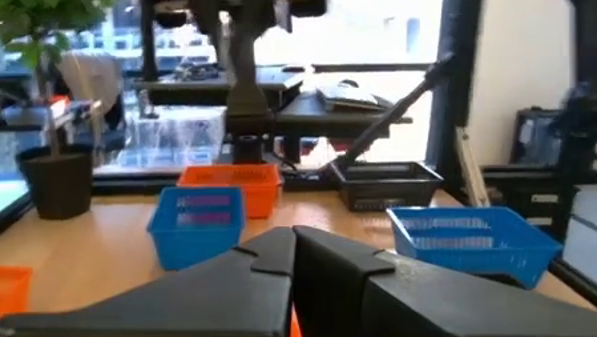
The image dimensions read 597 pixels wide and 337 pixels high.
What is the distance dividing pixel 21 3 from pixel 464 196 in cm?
76.0

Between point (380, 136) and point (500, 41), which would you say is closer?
point (380, 136)

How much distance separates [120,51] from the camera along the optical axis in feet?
9.12

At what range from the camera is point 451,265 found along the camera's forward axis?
18.65 inches

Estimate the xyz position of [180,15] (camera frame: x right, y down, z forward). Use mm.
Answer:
(-132, -170, 468)

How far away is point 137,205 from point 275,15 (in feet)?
1.48

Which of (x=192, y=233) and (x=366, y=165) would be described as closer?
(x=192, y=233)

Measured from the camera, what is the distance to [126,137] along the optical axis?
9.618ft

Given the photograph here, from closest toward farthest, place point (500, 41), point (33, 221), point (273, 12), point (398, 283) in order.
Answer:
point (398, 283) < point (273, 12) < point (33, 221) < point (500, 41)

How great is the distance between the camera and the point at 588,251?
7.912 feet

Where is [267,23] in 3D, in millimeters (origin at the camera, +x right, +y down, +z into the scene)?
(-33, -153, 454)

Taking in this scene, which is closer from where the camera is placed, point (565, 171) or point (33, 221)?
point (33, 221)

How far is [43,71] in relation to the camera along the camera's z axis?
611 mm

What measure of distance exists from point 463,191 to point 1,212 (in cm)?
79.1

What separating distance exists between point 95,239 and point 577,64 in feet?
2.74

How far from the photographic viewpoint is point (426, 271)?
0.07 meters

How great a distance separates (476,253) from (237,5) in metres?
0.36

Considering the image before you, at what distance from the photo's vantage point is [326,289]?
7.7 cm

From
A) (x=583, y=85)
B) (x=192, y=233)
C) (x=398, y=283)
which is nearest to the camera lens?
(x=398, y=283)

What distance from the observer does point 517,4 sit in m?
3.07

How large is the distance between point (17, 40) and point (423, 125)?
0.70 m

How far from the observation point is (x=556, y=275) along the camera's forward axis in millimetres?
553

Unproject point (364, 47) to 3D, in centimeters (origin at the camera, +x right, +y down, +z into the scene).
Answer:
(45.5, -84.8, 308.8)
